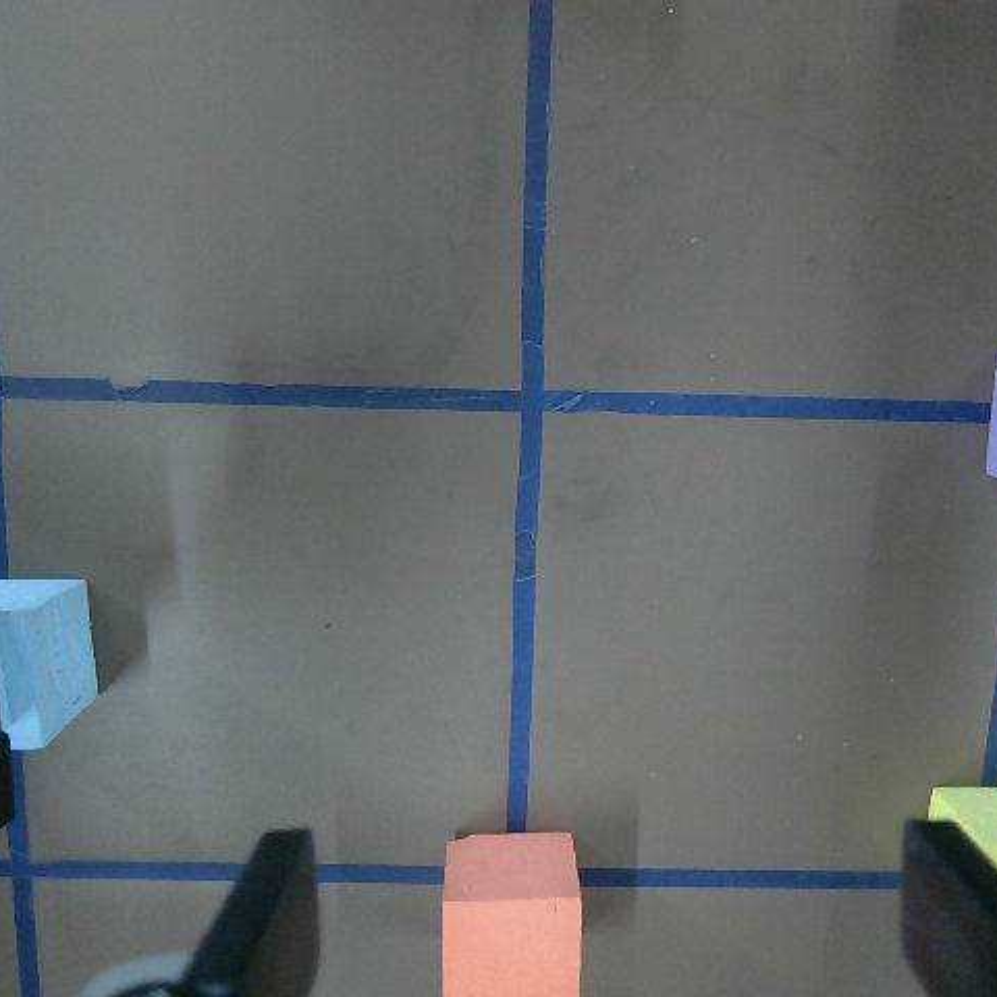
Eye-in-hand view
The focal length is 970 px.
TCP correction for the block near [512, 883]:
left: 1 inch; down: 6 inches
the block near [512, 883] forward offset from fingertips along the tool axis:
10 inches
